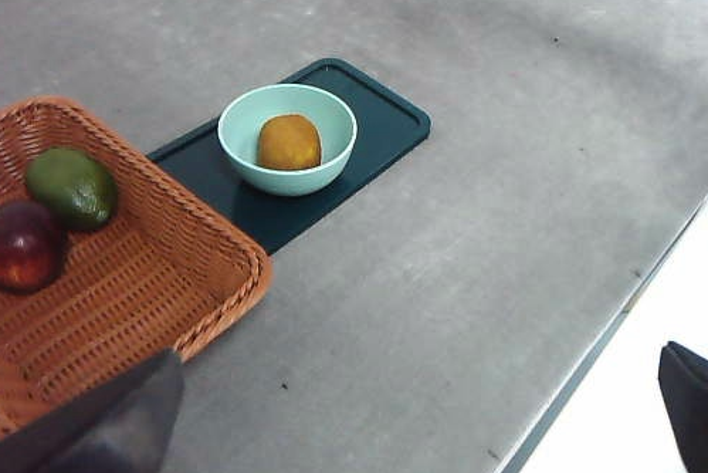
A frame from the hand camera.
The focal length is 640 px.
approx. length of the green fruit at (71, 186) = 2.9 in
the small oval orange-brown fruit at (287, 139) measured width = 2.1 in
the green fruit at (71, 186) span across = 2.0 in
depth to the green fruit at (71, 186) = 19.7 in
